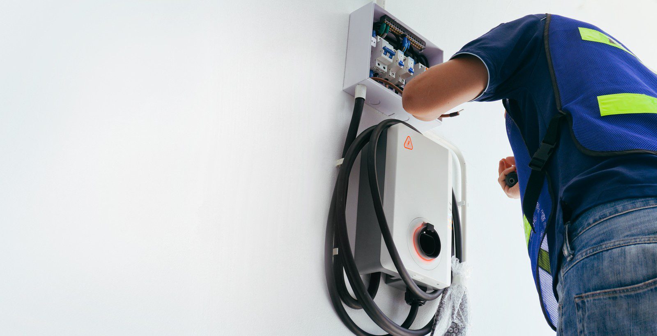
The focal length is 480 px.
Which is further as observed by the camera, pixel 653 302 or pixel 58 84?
pixel 58 84

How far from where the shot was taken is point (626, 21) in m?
2.83

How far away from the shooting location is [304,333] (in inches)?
49.7

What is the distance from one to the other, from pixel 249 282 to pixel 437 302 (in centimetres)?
75

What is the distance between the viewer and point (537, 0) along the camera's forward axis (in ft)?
8.44

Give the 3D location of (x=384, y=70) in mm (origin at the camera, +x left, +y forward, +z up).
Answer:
(-190, 1632, 332)

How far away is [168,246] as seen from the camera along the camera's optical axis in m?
1.08

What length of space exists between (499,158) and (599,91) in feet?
4.59

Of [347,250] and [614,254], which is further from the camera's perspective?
[347,250]

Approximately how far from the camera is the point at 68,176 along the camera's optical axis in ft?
3.24

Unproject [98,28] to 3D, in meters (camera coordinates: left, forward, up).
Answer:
(0.54, 1.12, 0.32)

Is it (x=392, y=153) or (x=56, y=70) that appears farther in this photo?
(x=392, y=153)

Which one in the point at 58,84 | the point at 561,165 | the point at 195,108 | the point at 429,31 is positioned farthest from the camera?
the point at 429,31

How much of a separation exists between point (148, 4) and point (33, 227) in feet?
2.04

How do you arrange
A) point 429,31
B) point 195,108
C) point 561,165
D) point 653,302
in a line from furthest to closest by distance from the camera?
point 429,31
point 195,108
point 561,165
point 653,302

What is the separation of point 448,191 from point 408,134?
0.24 meters

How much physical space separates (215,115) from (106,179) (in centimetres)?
33

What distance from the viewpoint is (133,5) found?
3.92 ft

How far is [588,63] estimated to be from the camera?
85 cm

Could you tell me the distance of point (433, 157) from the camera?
158 cm

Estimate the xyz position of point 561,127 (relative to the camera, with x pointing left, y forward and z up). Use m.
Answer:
(-0.40, 0.83, 0.07)

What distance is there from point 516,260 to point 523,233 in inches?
6.0

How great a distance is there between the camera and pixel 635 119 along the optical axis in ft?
2.50
